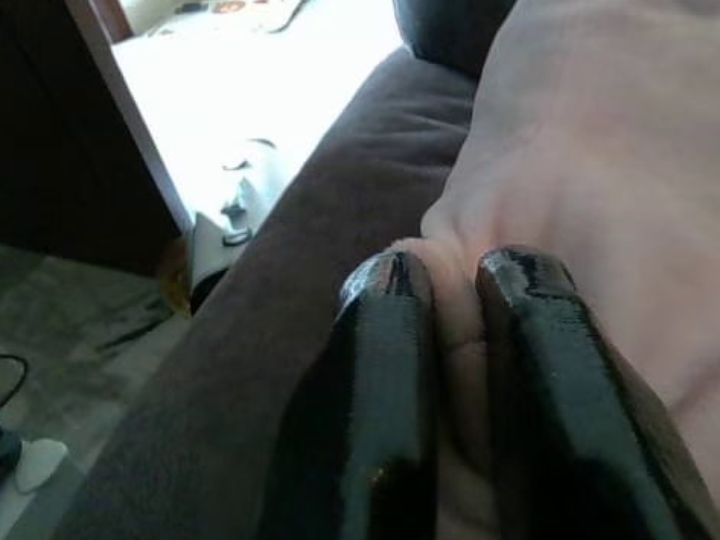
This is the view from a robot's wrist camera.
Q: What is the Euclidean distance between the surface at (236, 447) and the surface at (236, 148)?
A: 90.9 cm.
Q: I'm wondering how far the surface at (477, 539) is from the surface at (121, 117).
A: 99.3 cm.
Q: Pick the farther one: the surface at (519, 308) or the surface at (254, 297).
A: The surface at (254, 297).
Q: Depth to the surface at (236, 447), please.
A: 28.1 cm.
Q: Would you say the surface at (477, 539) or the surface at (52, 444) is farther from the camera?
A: The surface at (52, 444).
